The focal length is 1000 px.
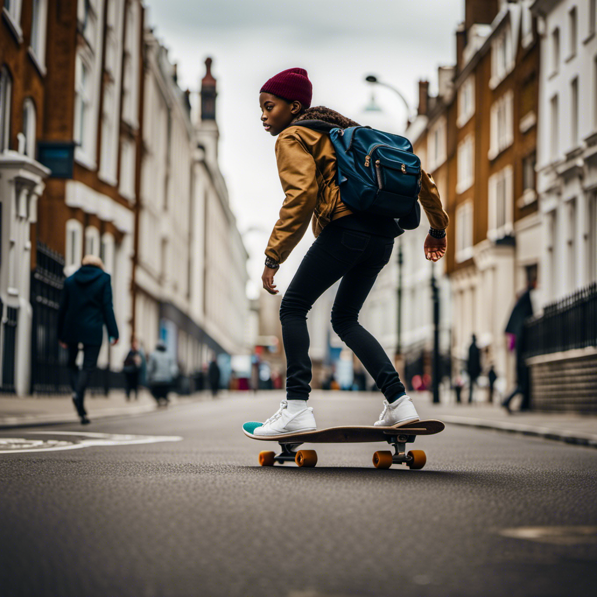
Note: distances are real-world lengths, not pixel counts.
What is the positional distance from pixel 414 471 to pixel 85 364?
659cm

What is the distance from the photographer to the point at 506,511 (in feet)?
12.6

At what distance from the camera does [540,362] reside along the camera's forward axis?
2023cm

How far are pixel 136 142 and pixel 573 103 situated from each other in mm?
16593

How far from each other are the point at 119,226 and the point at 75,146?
32.5ft

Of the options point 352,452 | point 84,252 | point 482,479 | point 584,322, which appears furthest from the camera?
point 84,252

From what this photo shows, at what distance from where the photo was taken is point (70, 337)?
36.3ft

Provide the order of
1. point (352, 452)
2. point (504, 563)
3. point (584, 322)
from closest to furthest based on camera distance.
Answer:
point (504, 563) → point (352, 452) → point (584, 322)

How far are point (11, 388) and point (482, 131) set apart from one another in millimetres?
27050

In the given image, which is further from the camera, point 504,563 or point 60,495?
point 60,495

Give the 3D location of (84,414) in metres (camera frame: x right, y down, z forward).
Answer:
(-2.50, 1.36, 11.63)

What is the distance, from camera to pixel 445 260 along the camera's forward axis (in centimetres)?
4800

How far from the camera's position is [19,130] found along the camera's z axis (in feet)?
68.6

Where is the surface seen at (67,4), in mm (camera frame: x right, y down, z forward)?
(-6105, -7772, 26359)

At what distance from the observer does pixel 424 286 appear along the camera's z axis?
5653cm

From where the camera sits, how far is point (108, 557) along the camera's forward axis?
114 inches

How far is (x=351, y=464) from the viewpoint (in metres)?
6.09

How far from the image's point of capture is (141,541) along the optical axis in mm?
3119

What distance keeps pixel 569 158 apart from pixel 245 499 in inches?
920

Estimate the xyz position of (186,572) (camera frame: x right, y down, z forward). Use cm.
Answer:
(-30, 74, 268)

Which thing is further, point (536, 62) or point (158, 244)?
point (158, 244)

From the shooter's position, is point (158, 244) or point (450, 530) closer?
point (450, 530)

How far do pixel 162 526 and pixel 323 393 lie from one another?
5569 cm
